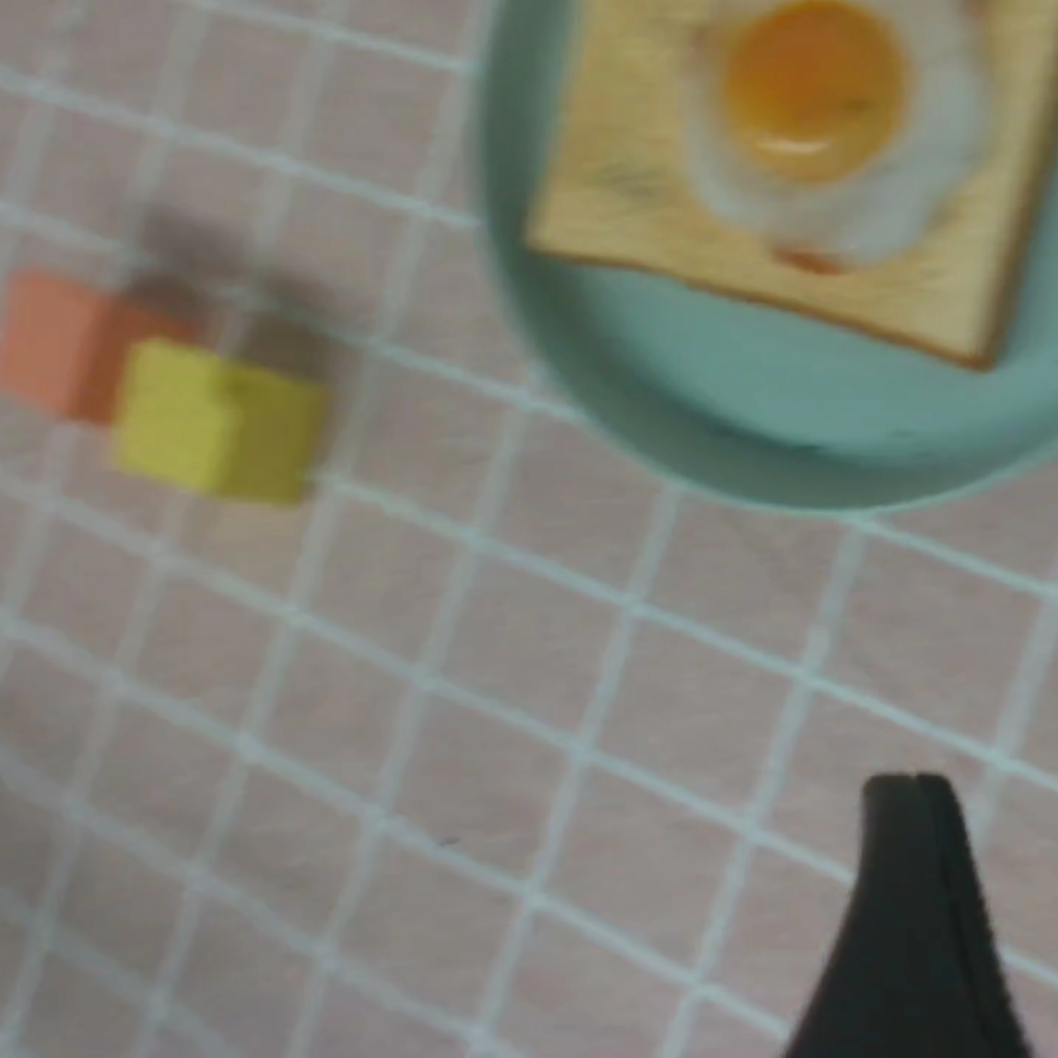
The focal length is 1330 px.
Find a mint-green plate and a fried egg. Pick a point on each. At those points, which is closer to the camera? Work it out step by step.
Mint-green plate: at (779, 409), depth ≈ 32.2 cm
Fried egg: at (838, 93), depth ≈ 28.6 cm
Depths: 28.6 < 32.2
Answer: fried egg
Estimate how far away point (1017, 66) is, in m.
0.279
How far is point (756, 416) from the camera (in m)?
0.324
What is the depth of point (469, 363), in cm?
35.7
